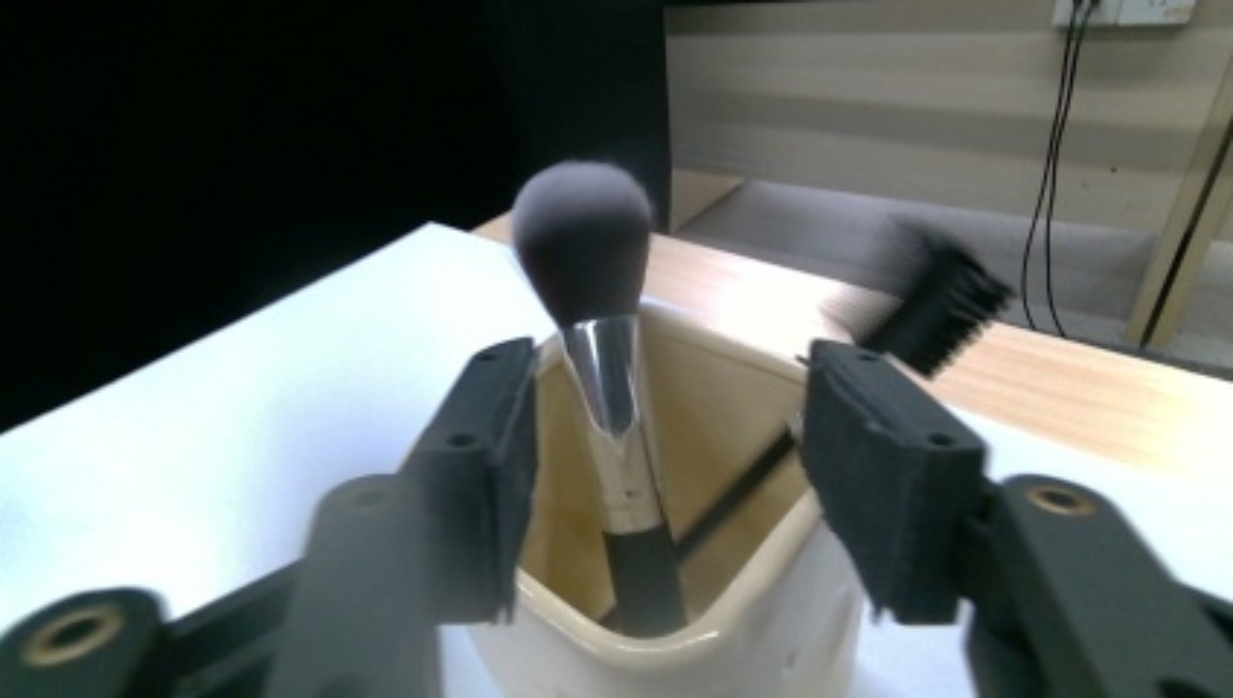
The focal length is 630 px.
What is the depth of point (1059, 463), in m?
0.235
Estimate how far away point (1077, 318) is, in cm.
130.0
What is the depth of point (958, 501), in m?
0.068
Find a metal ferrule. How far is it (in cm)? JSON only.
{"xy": [600, 341], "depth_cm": 12.5}
